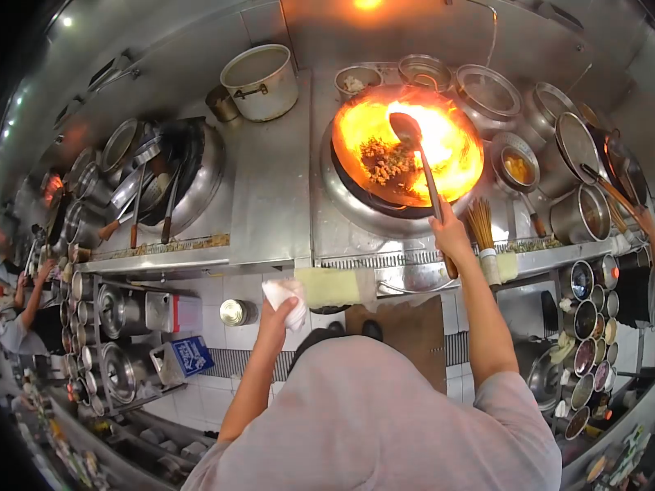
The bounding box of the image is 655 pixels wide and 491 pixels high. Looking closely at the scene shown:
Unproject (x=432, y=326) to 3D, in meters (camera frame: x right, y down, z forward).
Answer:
(0.647, 0.511, 1.410)

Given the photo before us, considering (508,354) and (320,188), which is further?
(320,188)

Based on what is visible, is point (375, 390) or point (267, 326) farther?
point (267, 326)

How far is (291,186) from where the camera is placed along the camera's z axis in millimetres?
812

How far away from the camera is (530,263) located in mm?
657

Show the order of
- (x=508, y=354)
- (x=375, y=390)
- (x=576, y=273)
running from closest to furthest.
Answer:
(x=375, y=390), (x=508, y=354), (x=576, y=273)

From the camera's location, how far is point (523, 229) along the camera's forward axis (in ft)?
2.416

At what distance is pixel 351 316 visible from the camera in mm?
1522

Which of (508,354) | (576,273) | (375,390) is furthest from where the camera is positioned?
(576,273)

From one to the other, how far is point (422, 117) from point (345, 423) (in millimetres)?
793

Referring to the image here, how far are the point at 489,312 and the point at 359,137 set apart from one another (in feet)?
1.980

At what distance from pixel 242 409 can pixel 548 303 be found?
1.974m

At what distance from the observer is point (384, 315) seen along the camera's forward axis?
4.845 ft

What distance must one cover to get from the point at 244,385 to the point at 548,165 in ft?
4.037

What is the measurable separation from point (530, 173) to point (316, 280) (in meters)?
0.908

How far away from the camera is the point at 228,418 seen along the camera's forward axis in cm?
37.2

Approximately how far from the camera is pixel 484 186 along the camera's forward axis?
32.62 inches

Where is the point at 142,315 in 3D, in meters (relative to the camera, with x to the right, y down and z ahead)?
(-1.254, 0.458, 1.297)

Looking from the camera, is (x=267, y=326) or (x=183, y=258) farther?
(x=183, y=258)

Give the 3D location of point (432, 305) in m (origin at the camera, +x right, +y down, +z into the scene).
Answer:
(0.654, 0.380, 1.444)

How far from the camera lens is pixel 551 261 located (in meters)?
0.649

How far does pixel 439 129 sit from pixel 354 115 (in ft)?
0.899

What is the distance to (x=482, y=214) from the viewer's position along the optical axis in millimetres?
693
